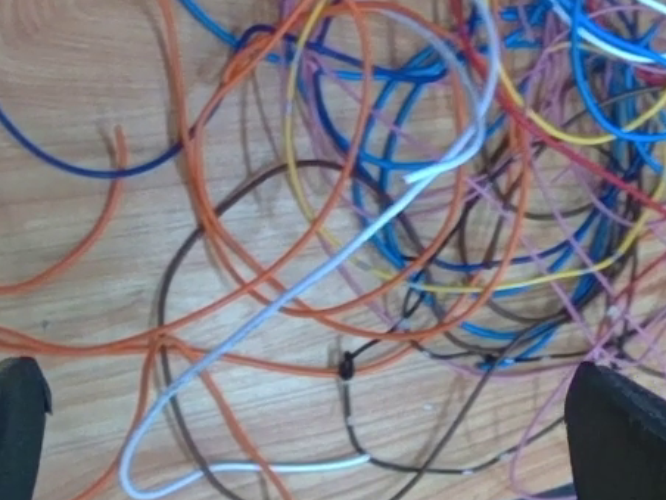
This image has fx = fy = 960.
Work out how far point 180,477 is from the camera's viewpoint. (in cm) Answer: about 27 cm
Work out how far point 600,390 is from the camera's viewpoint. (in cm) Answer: about 13 cm
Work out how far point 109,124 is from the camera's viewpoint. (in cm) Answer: about 25 cm
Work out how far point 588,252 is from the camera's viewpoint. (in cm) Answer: about 31 cm
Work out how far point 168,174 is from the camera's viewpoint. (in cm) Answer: about 26 cm
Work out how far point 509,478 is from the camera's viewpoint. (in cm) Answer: about 31 cm
